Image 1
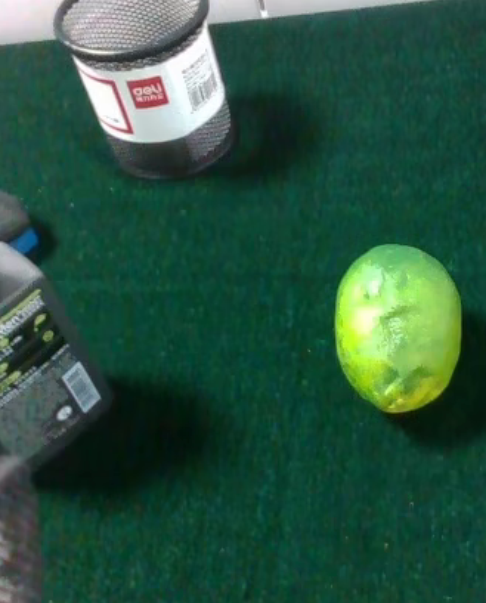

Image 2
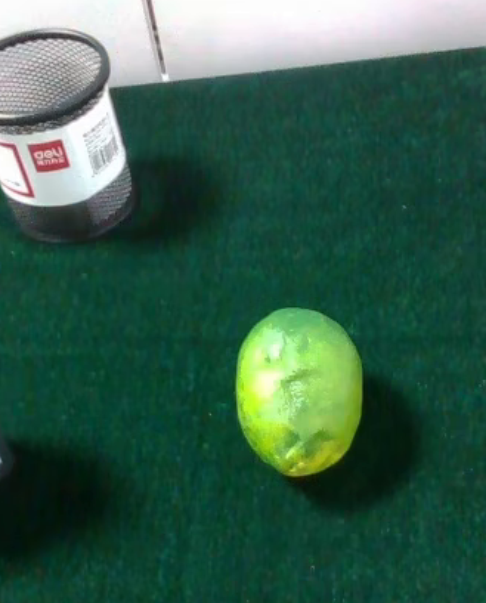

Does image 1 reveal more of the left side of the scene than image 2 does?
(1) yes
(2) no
1
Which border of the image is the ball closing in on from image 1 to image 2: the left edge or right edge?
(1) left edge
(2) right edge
1
